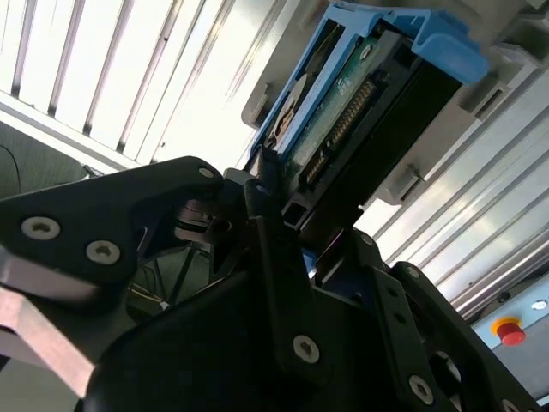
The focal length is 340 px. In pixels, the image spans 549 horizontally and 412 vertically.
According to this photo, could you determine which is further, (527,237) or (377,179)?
(527,237)

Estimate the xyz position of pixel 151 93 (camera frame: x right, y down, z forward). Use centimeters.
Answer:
(-12.8, -11.6, 35.6)

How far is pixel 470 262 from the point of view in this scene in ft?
1.452

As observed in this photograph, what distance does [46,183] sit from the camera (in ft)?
4.608

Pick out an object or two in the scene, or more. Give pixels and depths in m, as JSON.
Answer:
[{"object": "disk", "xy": [342, 120], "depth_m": 0.113}]

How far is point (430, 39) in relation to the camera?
0.295 ft

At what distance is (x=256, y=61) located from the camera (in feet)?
1.091

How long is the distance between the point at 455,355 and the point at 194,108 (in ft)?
1.087

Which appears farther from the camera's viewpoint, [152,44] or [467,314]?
[467,314]

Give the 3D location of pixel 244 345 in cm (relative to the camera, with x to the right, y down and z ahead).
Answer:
(-0.6, 2.8, 6.8)

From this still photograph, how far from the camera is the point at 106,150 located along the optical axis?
0.391 meters

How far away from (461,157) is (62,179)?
148.7cm

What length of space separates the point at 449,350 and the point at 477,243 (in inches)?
15.35

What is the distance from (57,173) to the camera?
4.526 ft

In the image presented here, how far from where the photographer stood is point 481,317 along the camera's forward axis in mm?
457

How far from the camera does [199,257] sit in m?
1.478

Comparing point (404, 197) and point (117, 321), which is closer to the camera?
point (117, 321)
